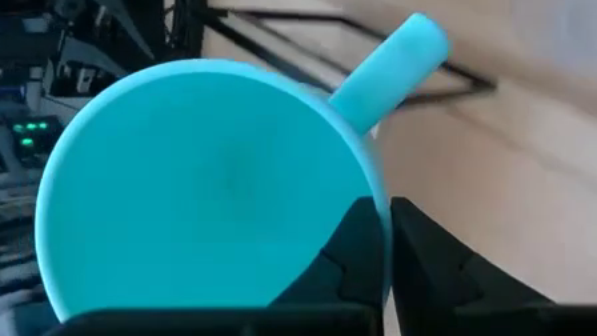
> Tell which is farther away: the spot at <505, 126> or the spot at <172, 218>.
spot at <505, 126>
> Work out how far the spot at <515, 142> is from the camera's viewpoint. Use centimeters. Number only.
34.7
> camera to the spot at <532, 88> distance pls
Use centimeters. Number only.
32.9
